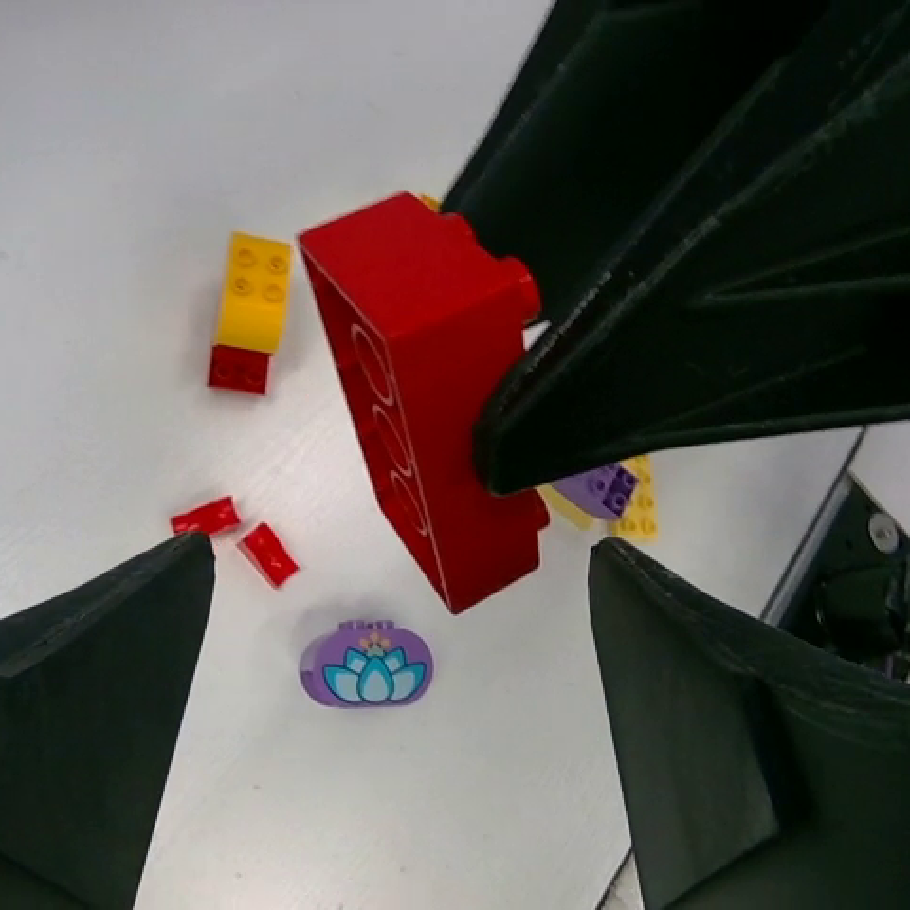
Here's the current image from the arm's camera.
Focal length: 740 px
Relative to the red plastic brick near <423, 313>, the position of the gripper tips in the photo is lower.
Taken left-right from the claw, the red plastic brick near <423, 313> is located 0.2 in to the right.
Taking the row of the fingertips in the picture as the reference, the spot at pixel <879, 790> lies below it.
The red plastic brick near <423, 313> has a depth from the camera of 3.5 in.
